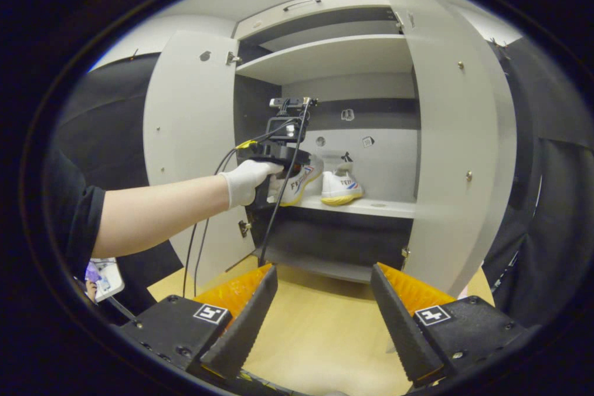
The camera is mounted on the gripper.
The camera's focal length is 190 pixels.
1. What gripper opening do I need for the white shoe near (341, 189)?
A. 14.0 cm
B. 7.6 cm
B. 7.6 cm
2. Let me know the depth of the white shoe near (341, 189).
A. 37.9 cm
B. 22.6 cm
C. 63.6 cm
A. 37.9 cm
